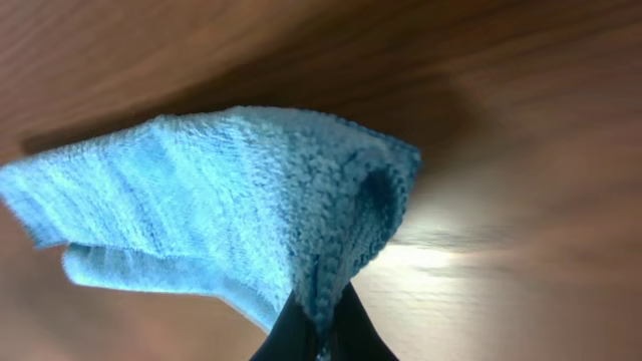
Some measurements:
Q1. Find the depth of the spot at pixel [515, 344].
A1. approx. 14.8 cm

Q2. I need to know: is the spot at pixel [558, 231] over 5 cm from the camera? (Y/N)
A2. Y

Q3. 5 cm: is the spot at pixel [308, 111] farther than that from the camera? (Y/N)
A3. Y

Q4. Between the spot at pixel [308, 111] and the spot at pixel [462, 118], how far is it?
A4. approx. 5.7 cm

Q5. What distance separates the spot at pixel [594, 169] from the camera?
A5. approx. 10.5 cm

